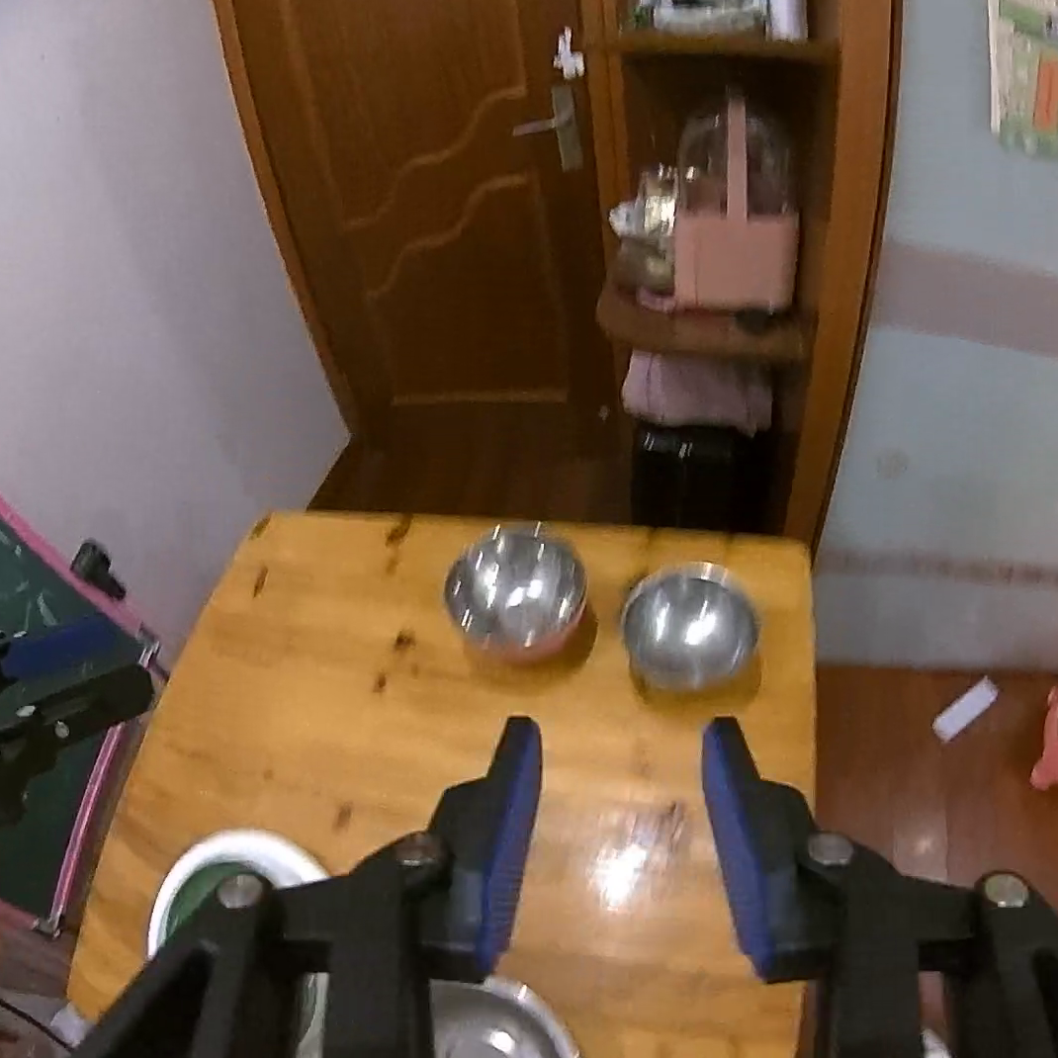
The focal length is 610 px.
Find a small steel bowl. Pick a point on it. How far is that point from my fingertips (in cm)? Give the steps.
Where the fingertips would meet: at (625, 743), depth: about 12.9 cm
Small steel bowl: at (692, 629), depth: about 50.1 cm
Ahead = object depth - fingertip depth = 50.1 - 12.9 = 37.2 cm
Right of the fingertips: about 5.9 cm
Down from the fingertips: about 0.7 cm
Total distance = sqrt(ahead^2 + right^2 + down^2) = sqrt(37.2^2 + 5.9^2 + 0.7^2) = 37.7 cm
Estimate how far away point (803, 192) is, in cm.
64.9
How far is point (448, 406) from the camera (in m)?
1.647
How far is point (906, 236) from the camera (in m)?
0.548
